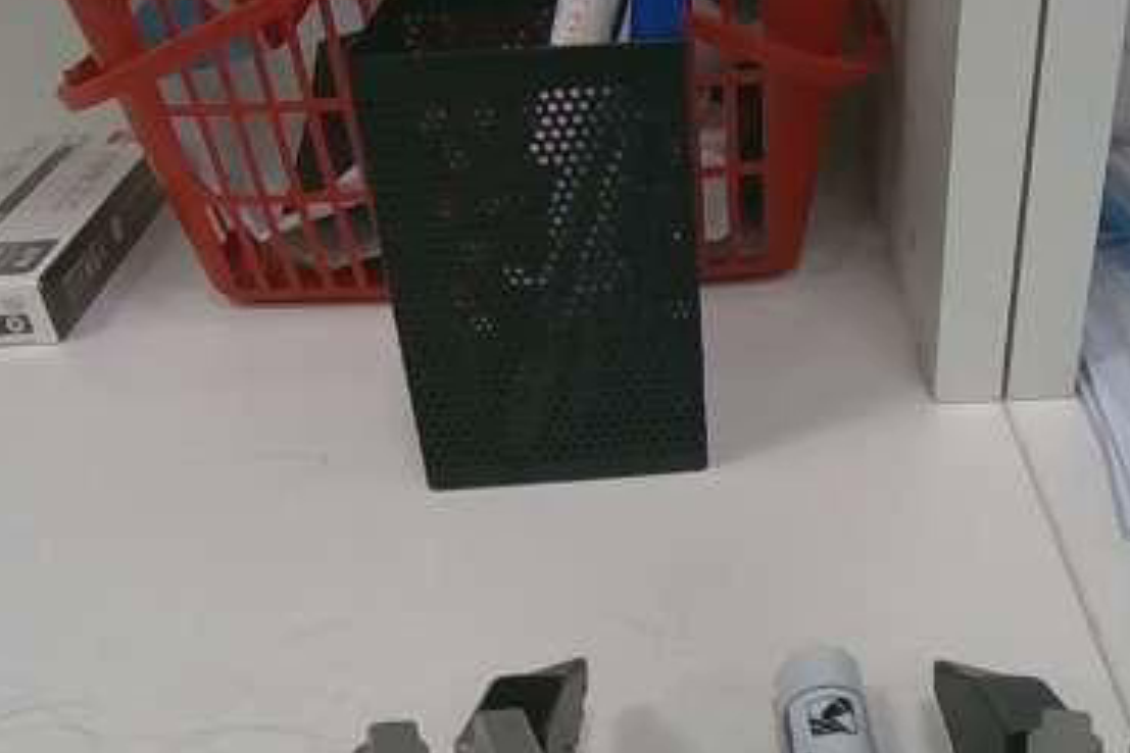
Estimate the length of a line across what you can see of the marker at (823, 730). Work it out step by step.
Real size ≈ 1.6 cm
Edge pixels: (782, 739), (869, 722)
Size in pixels = √((869 − 782)² + (739 − 722)²) = 89 px
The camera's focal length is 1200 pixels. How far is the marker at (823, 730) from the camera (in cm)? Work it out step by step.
Distance = focal length × real size / size in pixels = 1200 × 1.6 / 89 = 21.6 cm
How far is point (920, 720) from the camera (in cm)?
23.3
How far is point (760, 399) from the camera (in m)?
0.335
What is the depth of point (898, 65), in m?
0.361
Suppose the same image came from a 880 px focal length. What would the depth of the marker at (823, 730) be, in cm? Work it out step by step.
Distance = focal length × real size / size in pixels = 880 × 1.6 / 89 = 15.8 cm
